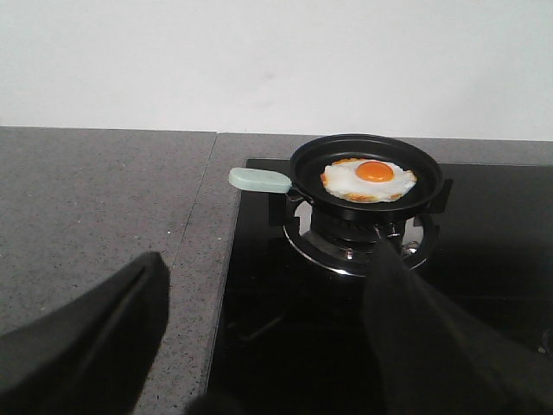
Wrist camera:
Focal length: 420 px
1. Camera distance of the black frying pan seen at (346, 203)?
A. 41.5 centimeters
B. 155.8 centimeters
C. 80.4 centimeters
A. 41.5 centimeters
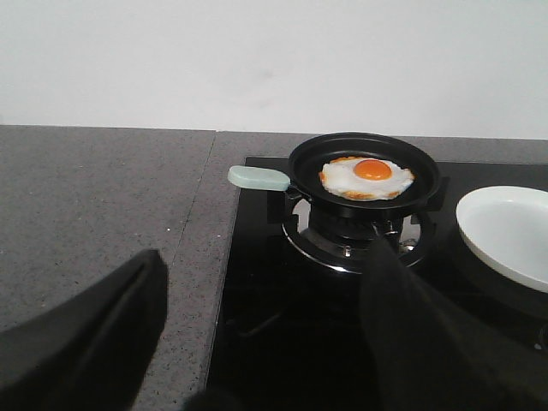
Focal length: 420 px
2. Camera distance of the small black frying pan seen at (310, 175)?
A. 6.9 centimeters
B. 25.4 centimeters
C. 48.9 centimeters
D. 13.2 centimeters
C. 48.9 centimeters
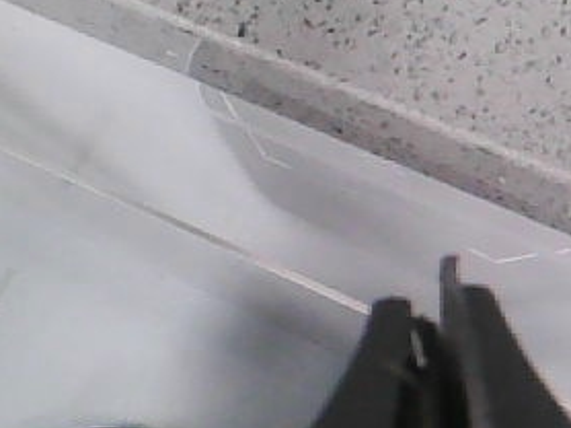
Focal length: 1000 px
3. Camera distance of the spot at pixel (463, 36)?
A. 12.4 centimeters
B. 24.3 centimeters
B. 24.3 centimeters
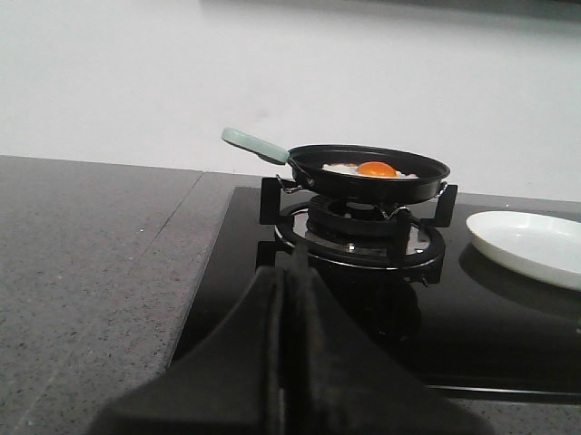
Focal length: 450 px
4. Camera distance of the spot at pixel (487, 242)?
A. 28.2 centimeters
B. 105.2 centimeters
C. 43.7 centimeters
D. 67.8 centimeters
C. 43.7 centimeters
